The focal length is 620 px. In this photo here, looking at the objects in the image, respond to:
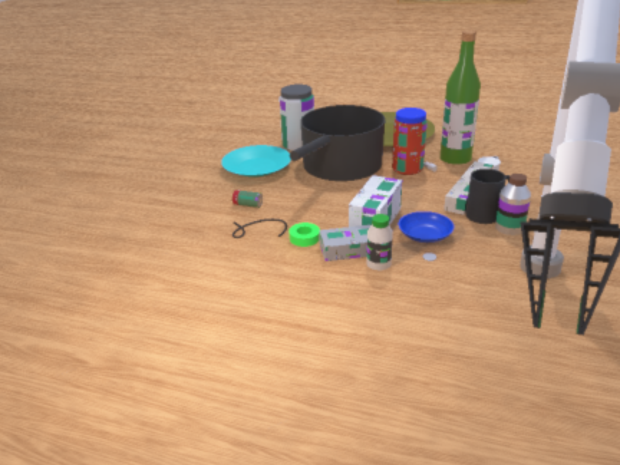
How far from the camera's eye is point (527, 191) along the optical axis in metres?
1.213

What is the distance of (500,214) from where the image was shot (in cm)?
124.5

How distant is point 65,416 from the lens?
2.836ft

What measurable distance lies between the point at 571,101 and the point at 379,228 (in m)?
0.466

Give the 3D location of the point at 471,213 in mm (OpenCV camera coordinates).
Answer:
(327, -39, 1289)

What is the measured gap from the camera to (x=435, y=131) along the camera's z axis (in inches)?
66.96

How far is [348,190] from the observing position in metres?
1.430

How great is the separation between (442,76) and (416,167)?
73.5 cm

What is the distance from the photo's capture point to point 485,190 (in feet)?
4.089

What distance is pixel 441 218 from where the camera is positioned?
50.12 inches

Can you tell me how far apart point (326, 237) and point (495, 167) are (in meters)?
0.491

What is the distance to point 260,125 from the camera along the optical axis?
1.786 meters

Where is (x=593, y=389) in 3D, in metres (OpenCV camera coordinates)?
(0.396, 0.221, 0.898)

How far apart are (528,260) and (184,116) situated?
1385 millimetres

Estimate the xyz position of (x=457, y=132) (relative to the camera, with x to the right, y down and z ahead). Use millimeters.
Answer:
(342, -233, 1483)

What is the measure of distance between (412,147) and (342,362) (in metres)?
0.654

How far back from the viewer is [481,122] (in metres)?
1.739
